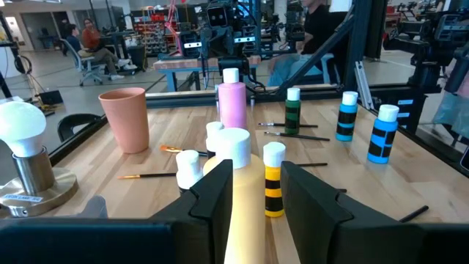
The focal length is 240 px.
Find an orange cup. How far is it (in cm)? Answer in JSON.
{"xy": [122, 101], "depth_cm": 43.3}
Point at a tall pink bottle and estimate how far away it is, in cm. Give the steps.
Pixel: (231, 89)
Endpoints: (218, 99), (245, 98)
Size in pixels = sqrt((245 - 218)^2 + (99 - 98)^2) = 27 px
True size ≈ 4.8 cm
Distance from the camera = focal length * true size / size in pixels = 240 * 4.8 / 27 = 42.7 cm
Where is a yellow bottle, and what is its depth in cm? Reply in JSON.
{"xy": [246, 235], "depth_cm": 18.5}
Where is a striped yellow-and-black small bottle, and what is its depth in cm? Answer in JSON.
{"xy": [274, 149], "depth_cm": 28.4}
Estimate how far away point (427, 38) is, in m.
0.69
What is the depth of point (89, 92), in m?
4.35
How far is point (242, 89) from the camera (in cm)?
41.9
